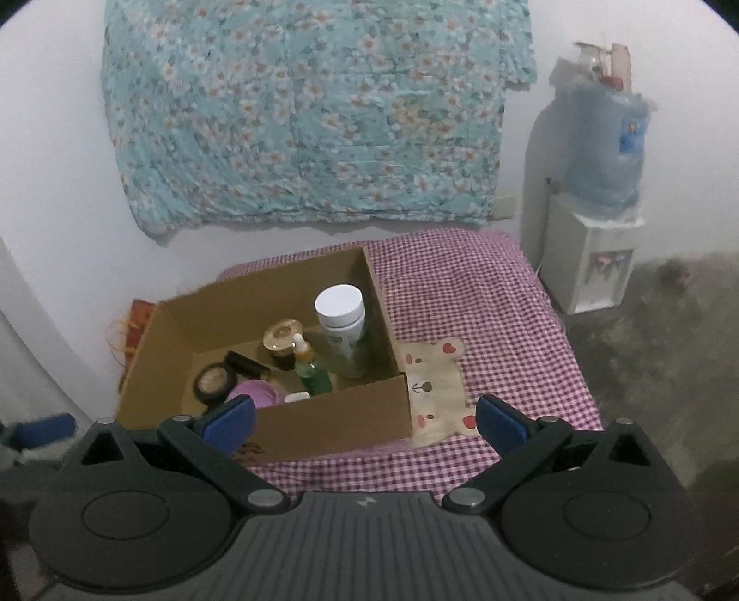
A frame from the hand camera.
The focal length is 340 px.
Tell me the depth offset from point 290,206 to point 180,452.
Around -93.1 cm, I think.
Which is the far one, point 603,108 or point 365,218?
Point 365,218 is the more distant one.
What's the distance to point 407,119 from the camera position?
83.9 cm from the camera.
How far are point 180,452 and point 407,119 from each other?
Looks like 97.2 cm.
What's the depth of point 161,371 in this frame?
36.4 cm from the camera.
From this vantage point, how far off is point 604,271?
94.3 cm, roughly.
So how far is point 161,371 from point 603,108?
About 109.4 cm.
